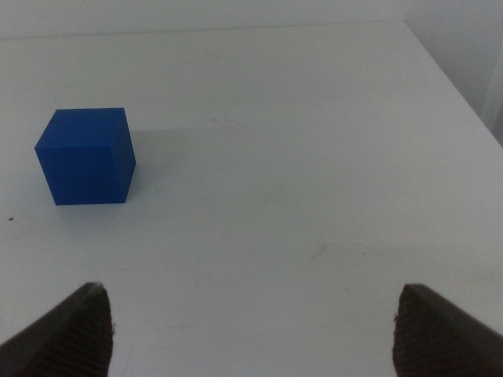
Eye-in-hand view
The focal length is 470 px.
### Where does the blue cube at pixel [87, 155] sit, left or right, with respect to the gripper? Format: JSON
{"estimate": "left"}

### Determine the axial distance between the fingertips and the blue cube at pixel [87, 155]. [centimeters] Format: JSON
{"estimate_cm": 20.6}

